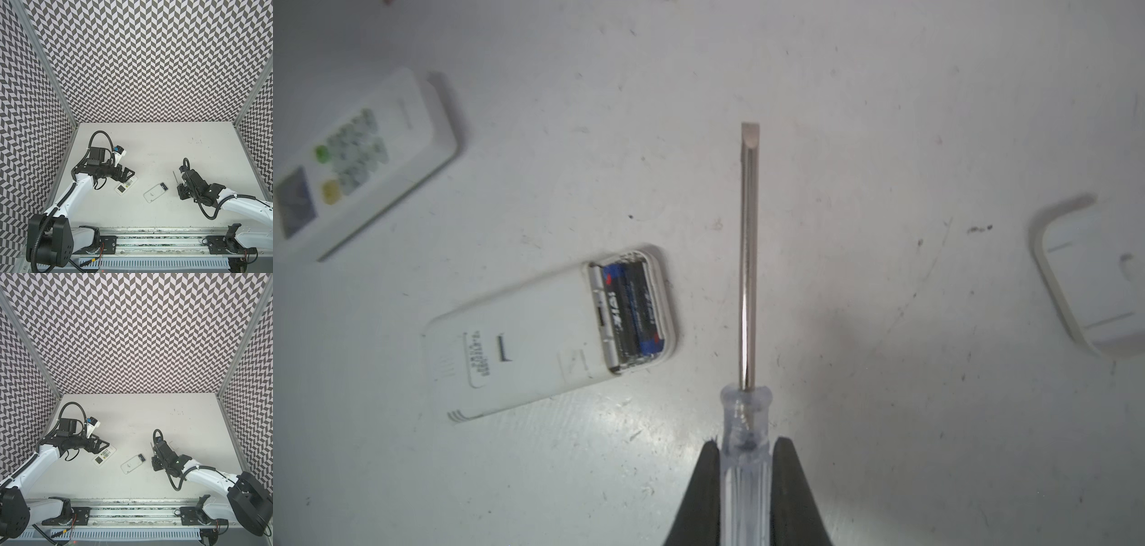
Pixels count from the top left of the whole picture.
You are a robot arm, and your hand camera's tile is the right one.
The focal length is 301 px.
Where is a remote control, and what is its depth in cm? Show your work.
Location: (528, 344)
Edges: (427, 372), (667, 299)
Apparent size = sqrt((667 - 427)^2 + (372 - 299)^2) = 251 px
Physical size ≈ 12.9 cm
Depth = focal length * physical size / apparent size = 301 * 12.9 / 251 = 15.5 cm
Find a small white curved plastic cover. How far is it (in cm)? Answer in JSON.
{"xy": [1089, 283], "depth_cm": 11.7}
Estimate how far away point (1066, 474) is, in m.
0.114
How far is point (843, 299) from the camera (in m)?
0.136
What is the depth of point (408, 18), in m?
0.210
